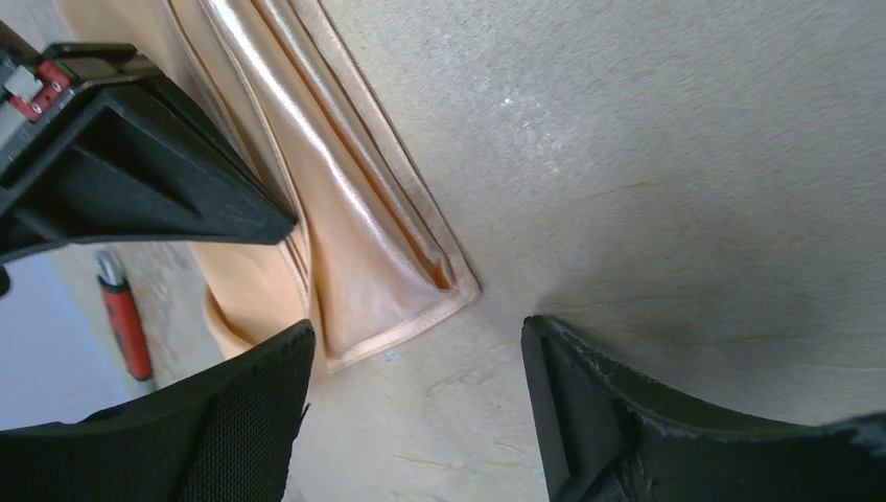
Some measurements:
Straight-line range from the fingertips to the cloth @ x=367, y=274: 0.05 m.
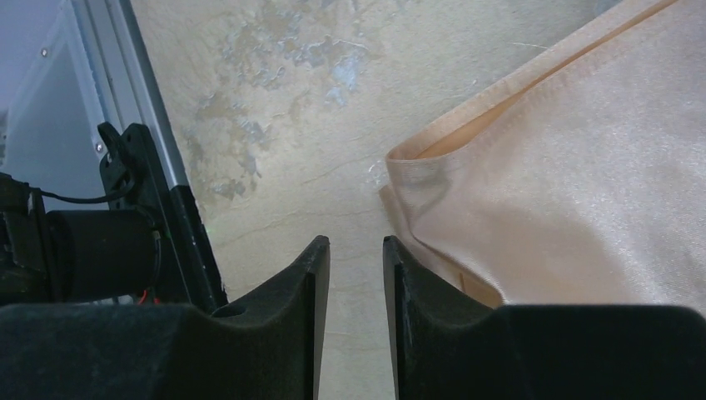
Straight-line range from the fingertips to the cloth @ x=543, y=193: 0.08 m.
